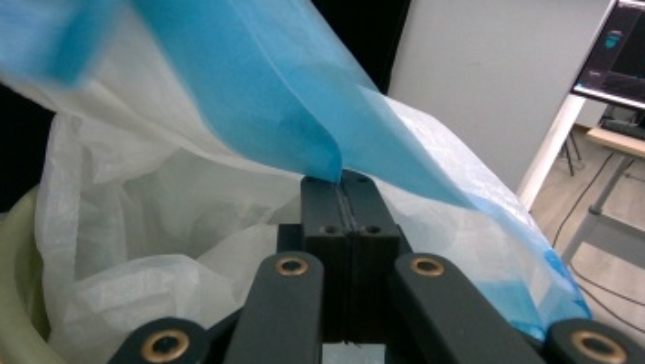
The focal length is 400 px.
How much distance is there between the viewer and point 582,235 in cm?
170.2

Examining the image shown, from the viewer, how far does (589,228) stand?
1.683m

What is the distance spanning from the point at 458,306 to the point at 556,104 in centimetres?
181.6

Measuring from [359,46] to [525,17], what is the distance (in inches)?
25.55

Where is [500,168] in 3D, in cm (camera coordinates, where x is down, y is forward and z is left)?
(-6.0, 176.8, -77.0)

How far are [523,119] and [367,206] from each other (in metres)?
1.804

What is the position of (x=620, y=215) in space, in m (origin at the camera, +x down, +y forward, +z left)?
(0.237, 2.905, -2.097)

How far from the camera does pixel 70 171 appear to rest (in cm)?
15.2

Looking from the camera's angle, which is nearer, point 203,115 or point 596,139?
point 203,115

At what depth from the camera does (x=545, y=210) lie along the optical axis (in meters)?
2.660

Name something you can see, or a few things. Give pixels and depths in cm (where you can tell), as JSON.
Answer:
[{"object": "bag", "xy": [188, 235]}, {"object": "bin", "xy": [15, 324], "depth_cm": 11.4}, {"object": "lit monitor", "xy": [642, 48], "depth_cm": 147.7}]

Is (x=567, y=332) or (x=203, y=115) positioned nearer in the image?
(x=567, y=332)

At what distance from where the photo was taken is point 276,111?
126 mm

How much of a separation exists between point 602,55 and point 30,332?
6.217ft

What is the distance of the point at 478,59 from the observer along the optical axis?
1720mm

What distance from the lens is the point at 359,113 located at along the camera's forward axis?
0.461 feet

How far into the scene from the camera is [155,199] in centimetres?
16.6

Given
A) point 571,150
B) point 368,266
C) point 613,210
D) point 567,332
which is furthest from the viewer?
point 571,150
